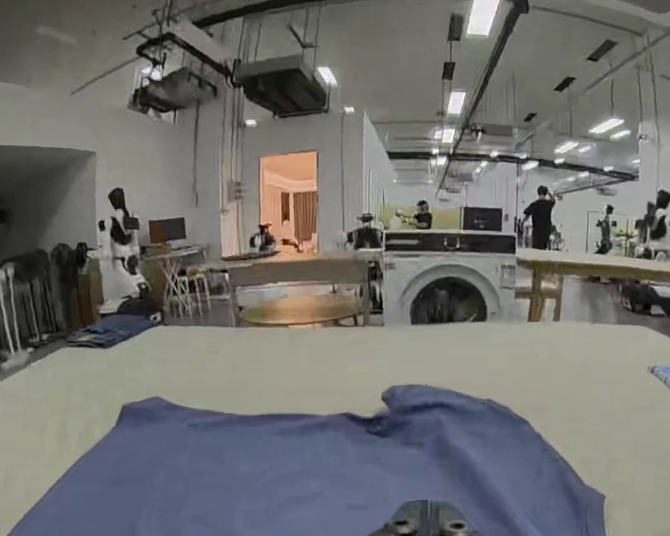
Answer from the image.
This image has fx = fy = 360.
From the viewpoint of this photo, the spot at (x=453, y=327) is 0.97 metres away.
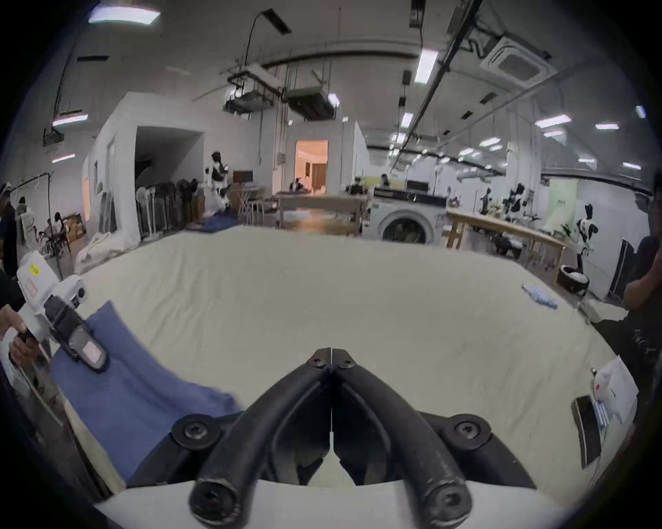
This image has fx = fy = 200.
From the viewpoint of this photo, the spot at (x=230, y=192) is 4.05 metres away.
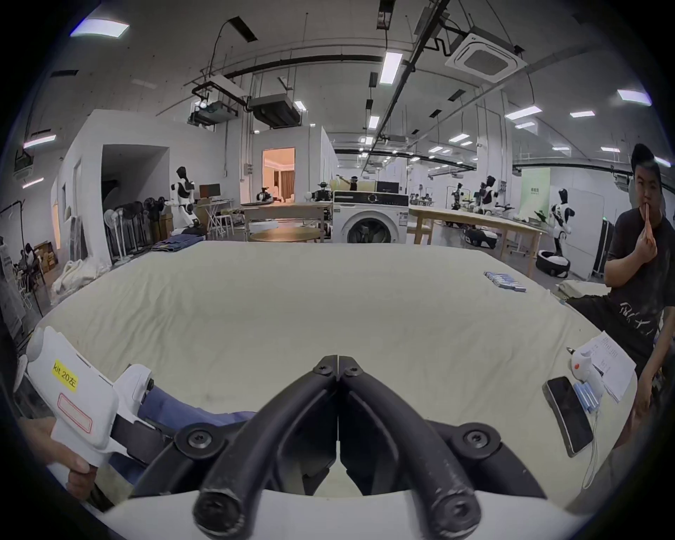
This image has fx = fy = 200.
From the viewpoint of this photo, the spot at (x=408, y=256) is 0.84 metres away.
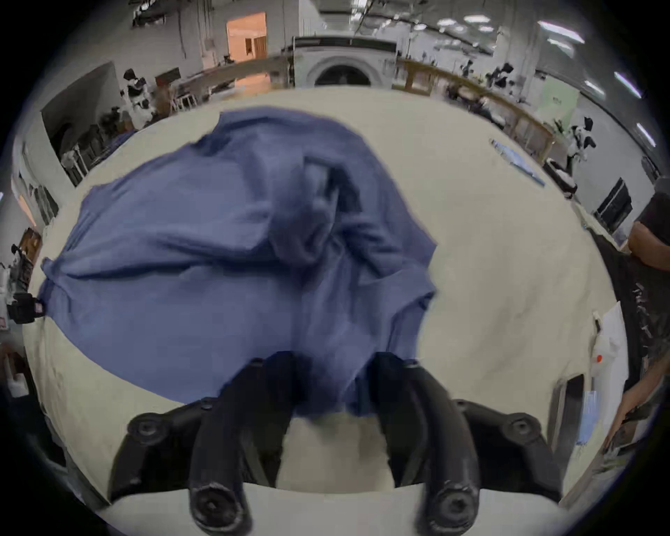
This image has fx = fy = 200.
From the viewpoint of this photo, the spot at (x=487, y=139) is 0.35 metres away.
